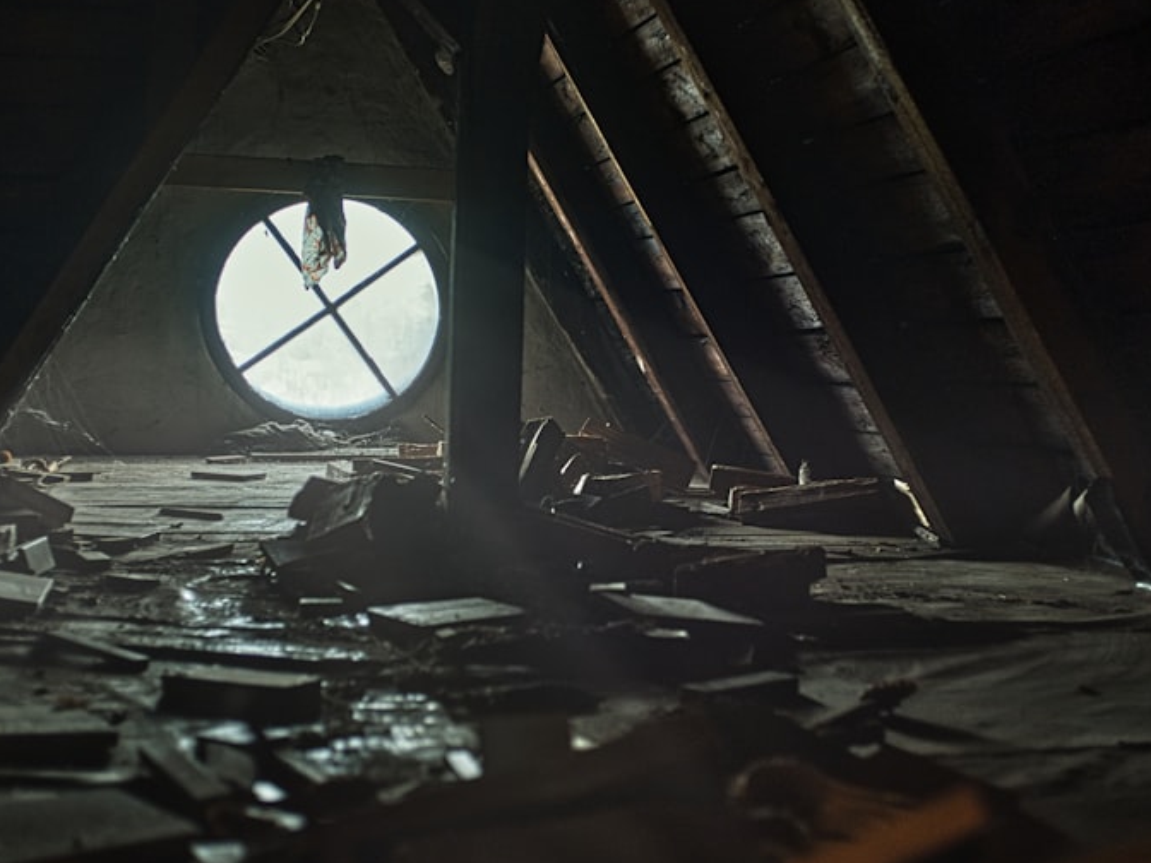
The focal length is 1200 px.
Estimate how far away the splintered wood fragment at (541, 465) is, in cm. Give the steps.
Endpoints: (549, 417), (534, 504)
True size ≈ 35.9 cm
Apparent size = √((549 − 534)² + (504 − 417)²) = 88 px
Distance = focal length × true size / apparent size = 1200 × 35.9 / 88 = 489.5 cm
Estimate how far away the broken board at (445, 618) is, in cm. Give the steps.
Endpoints: (372, 626), (523, 609)
True size ≈ 31.0 cm
Apparent size = √((523 − 372)² + (626 − 609)²) = 152 px
Distance = focal length × true size / apparent size = 1200 × 31.0 / 152 = 244.7 cm
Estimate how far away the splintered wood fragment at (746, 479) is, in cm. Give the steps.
Endpoints: (707, 482), (796, 482)
True size ≈ 36.1 cm
Apparent size = 796 − 707 = 89 px
Distance = focal length × true size / apparent size = 1200 × 36.1 / 89 = 486.7 cm
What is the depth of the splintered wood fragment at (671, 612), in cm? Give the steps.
Endpoints: (611, 603), (759, 620)
True size ≈ 30.7 cm
Apparent size = √((759 − 611)² + (620 − 603)²) = 149 px
Distance = focal length × true size / apparent size = 1200 × 30.7 / 149 = 247.2 cm
